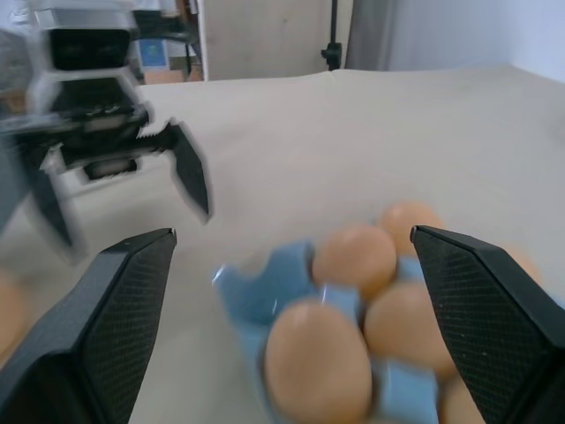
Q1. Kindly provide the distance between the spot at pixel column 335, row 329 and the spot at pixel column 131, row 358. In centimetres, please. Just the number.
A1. 8.3

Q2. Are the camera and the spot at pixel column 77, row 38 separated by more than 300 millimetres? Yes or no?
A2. no

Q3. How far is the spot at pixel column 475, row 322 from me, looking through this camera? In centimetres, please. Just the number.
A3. 7.2

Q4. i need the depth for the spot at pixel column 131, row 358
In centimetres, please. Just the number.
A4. 7.1

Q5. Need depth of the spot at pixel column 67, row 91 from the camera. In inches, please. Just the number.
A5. 7.7

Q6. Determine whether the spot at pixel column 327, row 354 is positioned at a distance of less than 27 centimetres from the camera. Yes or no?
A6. yes

